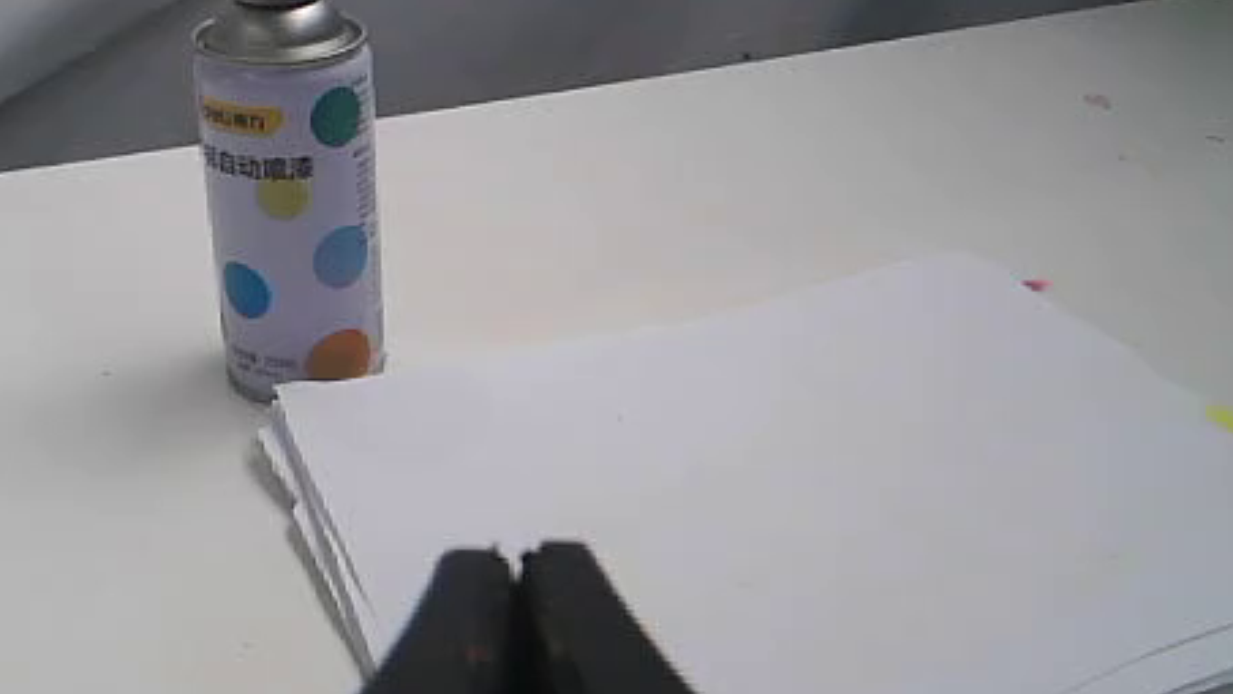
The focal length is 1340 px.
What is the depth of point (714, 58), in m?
1.16
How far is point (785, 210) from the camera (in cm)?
63.6
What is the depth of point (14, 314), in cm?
54.9
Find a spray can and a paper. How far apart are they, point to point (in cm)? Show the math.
Spray can: at (289, 183), depth: about 44.5 cm
Paper: at (836, 510), depth: about 42.4 cm
Gap across the image: about 20.6 cm
Depth gap = 44.5 - 42.4 = 2.1 cm
Total distance = sqrt(gap across the image^2 + depth gap^2) = sqrt(20.6^2 + 2.1^2) = 20.7 cm
